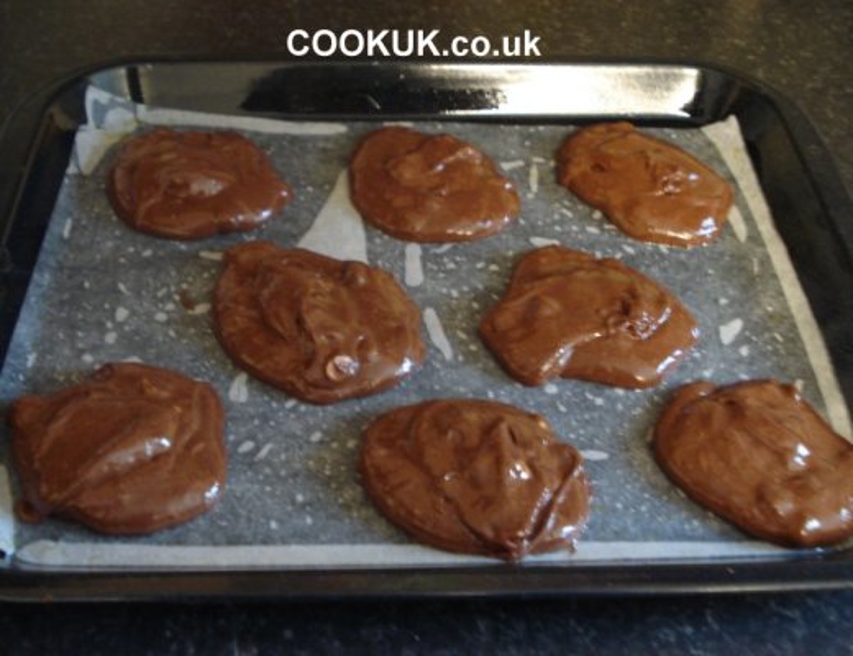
How much length does the shiny brownie dough at pixel (x=476, y=478) have? [metres] Answer: 0.085 m.
What depth does the camera see the shiny brownie dough at pixel (x=476, y=478) at? [metres] Answer: 0.577 m.
